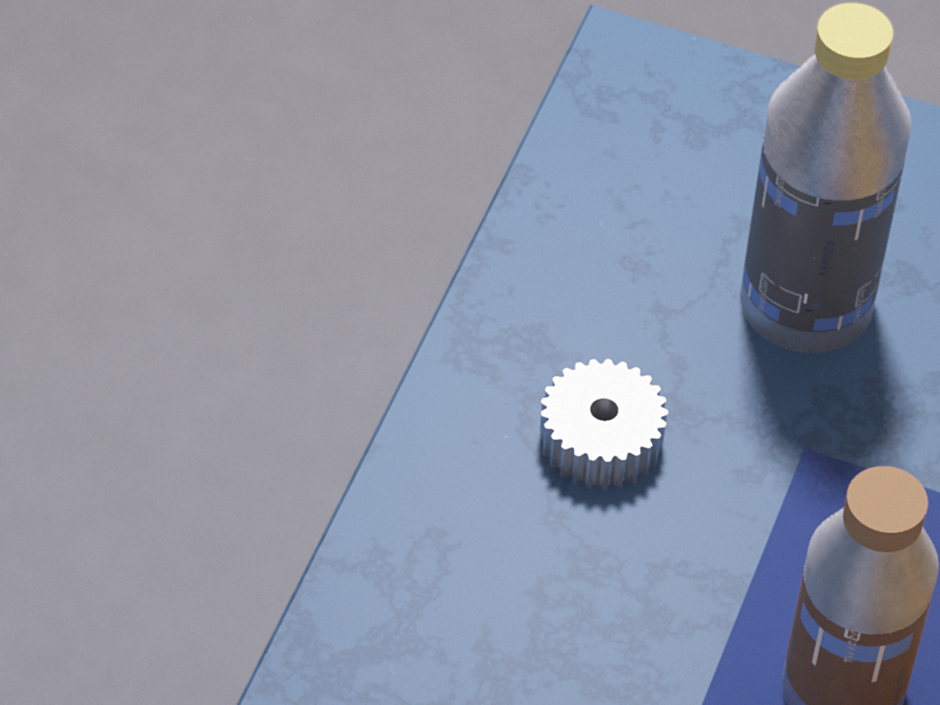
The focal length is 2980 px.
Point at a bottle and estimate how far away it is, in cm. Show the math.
Position in the image: (826, 188)
Endpoints: (759, 166), (897, 189)
Size in the image = sqrt((897 - 759)^2 + (189 - 166)^2) = 140 px
Real size ≈ 5.8 cm
Distance from the camera = focal length * real size / size in the image = 2980 * 5.8 / 140 = 123.5 cm
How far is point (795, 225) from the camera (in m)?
1.258
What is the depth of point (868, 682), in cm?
116.5
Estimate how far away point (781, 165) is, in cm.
123.9
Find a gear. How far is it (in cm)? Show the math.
Position in the image: (602, 424)
Endpoints: (540, 419), (664, 428)
Size in the image = sqrt((664 - 540)^2 + (428 - 419)^2) = 124 px
Real size ≈ 5.3 cm
Distance from the camera = focal length * real size / size in the image = 2980 * 5.3 / 124 = 127.4 cm
